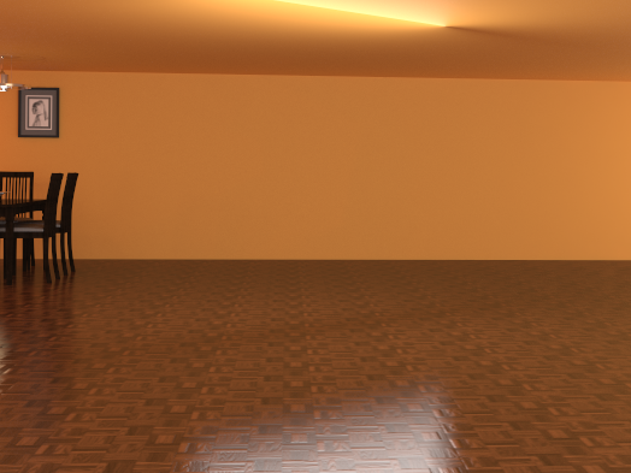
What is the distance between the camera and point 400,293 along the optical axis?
7372mm

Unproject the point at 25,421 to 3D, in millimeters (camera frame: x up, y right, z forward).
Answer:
(-616, -963, 3684)

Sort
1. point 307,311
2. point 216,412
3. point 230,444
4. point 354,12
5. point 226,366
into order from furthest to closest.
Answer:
point 307,311 → point 354,12 → point 226,366 → point 216,412 → point 230,444

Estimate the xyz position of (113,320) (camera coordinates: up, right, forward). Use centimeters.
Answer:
(-46, -111, 604)

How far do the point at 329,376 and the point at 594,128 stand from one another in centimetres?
633

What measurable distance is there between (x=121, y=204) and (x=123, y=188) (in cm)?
15

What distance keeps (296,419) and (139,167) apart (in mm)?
6537

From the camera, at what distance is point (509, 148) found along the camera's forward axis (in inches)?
393

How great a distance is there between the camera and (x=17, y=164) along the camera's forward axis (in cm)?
989

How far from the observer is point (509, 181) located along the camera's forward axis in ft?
32.9

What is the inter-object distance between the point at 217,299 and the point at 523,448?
3938 millimetres

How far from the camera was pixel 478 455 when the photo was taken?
3223 mm

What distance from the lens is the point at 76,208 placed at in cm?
993

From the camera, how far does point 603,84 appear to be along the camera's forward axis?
9.98 meters

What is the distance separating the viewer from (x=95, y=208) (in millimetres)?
9938

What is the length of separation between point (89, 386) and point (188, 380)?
38 centimetres

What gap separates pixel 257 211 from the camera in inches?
393

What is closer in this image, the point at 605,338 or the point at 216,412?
the point at 216,412

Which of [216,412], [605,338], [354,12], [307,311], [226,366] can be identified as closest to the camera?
[216,412]

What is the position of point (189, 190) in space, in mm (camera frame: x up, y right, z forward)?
(426, -1156, 9947)

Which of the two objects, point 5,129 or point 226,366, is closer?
point 226,366

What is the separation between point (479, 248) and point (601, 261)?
1.15 m

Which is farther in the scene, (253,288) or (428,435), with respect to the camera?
(253,288)
